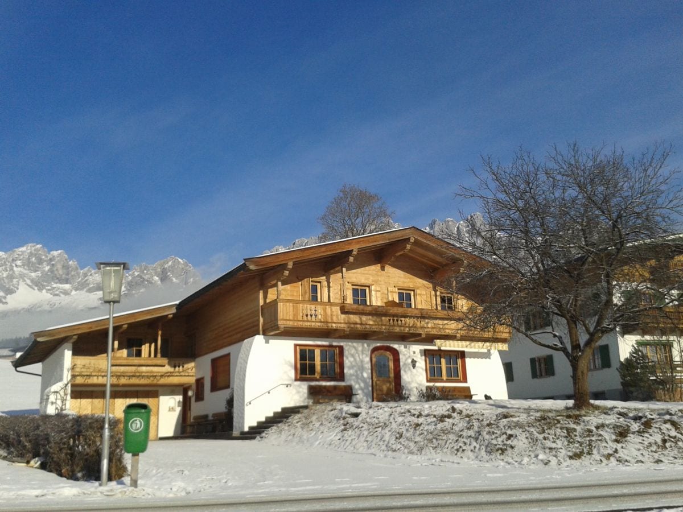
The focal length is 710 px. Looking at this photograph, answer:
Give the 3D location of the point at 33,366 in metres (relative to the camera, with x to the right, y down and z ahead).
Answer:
(-29.57, 10.62, 68.00)

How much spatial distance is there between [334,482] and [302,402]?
43.0 feet

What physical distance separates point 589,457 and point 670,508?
5.65m

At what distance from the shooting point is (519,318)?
19750 millimetres

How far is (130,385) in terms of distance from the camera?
2878cm

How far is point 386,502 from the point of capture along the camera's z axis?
396 inches

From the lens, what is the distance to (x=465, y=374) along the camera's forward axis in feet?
96.2

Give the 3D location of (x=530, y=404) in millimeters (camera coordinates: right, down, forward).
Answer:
(5632, 4412, 21094)

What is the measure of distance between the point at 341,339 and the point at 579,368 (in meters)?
10.8

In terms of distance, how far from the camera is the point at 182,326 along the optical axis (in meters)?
32.5

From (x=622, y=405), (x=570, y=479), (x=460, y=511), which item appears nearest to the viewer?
(x=460, y=511)

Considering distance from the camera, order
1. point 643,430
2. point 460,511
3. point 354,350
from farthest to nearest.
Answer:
point 354,350
point 643,430
point 460,511

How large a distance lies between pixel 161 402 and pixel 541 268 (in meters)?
18.6

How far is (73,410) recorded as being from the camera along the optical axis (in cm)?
2866

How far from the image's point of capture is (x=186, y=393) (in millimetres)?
31219

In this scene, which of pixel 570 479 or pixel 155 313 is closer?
pixel 570 479

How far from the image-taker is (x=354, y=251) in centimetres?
2750

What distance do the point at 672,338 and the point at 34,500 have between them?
2885 cm

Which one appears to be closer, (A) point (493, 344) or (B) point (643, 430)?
(B) point (643, 430)

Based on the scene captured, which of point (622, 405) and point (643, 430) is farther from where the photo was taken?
point (622, 405)

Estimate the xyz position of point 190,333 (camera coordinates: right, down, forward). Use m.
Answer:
(-6.87, 3.51, 32.22)

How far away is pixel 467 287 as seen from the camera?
2106 cm

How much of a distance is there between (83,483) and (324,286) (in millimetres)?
17077
